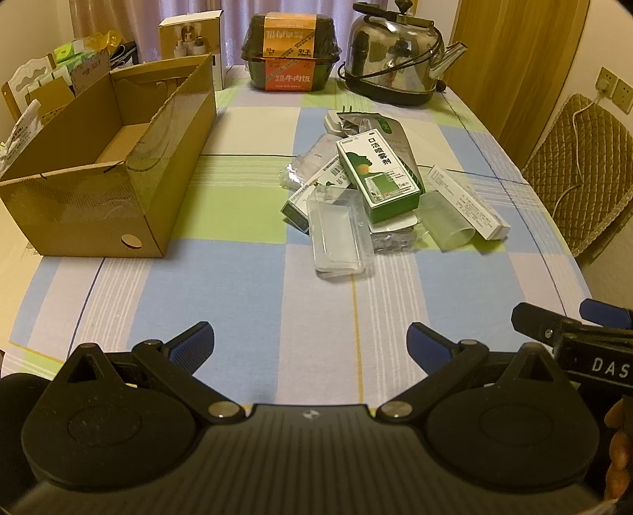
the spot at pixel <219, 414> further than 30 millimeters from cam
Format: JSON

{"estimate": true}

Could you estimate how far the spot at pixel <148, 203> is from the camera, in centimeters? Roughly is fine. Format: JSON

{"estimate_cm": 25}

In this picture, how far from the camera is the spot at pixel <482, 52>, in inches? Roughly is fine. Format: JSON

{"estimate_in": 24}

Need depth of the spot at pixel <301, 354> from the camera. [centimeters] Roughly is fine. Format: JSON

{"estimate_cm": 24}

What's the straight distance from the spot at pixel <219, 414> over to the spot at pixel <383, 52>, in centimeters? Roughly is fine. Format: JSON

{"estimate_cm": 65}

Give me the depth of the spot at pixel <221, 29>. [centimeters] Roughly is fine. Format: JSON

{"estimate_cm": 47}

